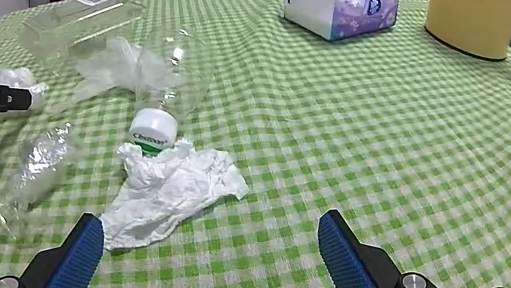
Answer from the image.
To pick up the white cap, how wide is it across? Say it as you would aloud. three centimetres
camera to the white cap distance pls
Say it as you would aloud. twenty-two centimetres
